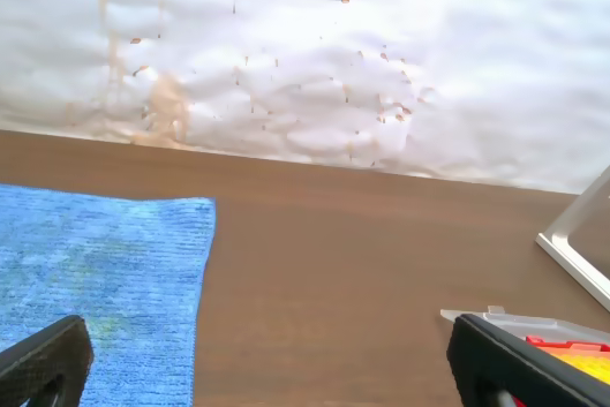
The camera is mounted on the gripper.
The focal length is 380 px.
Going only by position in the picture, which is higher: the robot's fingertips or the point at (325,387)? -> The robot's fingertips are higher in the picture.
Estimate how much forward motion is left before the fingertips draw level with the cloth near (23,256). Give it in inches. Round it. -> 8in forward.
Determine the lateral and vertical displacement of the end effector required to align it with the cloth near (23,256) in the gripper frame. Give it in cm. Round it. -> You'd move 24cm left and 13cm down.
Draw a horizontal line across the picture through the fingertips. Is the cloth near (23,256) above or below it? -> In the picture, the cloth near (23,256) is above the fingertips.
